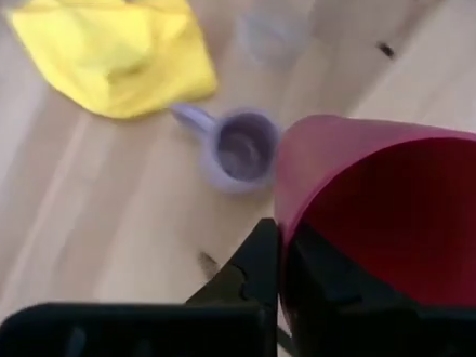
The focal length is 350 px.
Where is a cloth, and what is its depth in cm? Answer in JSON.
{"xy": [119, 54], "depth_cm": 40.6}
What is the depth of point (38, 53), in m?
0.413
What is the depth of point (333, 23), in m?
0.509
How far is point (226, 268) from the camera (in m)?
0.069
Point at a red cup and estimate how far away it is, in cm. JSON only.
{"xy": [434, 203], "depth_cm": 13.8}
